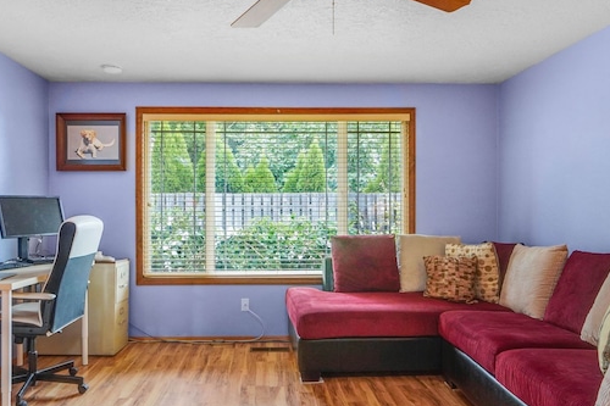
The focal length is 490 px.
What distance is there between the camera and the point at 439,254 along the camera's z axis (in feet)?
14.1

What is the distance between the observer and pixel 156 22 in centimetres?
317

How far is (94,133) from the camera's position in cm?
452

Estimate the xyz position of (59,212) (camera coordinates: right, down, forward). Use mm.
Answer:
(-2090, 82, 4051)

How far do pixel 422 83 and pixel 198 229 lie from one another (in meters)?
2.57

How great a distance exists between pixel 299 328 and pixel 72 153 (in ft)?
9.05

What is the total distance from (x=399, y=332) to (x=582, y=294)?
1.17 m

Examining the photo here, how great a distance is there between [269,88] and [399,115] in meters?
1.28

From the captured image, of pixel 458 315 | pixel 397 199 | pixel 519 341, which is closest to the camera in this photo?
pixel 519 341

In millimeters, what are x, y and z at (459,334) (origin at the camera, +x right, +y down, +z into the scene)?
(987, 847, 3163)

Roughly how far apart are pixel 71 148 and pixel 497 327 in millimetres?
3900

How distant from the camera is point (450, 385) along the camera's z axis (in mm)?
3382

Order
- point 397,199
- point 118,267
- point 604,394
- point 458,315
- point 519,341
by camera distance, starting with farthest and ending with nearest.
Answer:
point 397,199, point 118,267, point 458,315, point 519,341, point 604,394

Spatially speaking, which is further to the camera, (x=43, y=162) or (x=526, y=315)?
(x=43, y=162)

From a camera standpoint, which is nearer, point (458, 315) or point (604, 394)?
point (604, 394)

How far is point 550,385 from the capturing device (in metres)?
2.09

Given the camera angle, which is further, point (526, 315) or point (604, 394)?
point (526, 315)

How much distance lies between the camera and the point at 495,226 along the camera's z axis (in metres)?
4.84

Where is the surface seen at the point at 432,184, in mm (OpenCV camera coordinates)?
(1221, -173, 4785)

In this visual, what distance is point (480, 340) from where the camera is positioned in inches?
113

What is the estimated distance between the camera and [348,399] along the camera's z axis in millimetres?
3103

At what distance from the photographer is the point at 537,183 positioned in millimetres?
4172

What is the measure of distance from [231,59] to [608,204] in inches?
114
